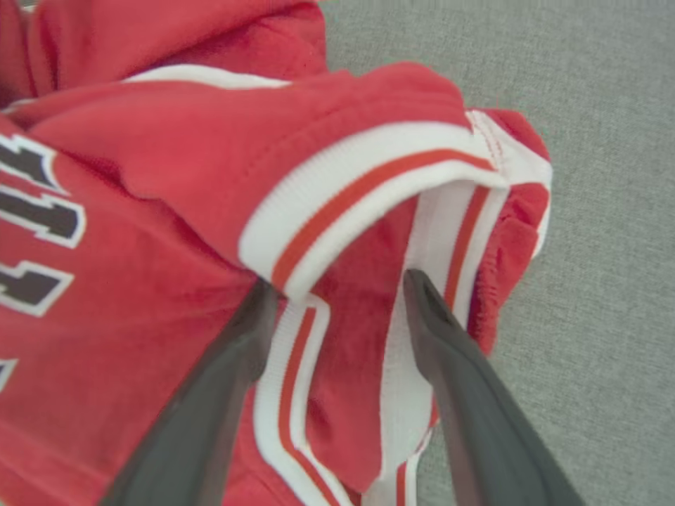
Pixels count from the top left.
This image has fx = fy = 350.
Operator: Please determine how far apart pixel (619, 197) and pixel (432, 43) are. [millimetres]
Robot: 98 millimetres
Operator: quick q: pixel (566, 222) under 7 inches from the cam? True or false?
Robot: true
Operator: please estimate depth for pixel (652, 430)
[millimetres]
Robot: 117 millimetres
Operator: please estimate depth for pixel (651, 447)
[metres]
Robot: 0.117 metres
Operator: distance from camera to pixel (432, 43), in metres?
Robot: 0.145 metres
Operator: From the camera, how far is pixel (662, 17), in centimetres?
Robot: 13.4 centimetres
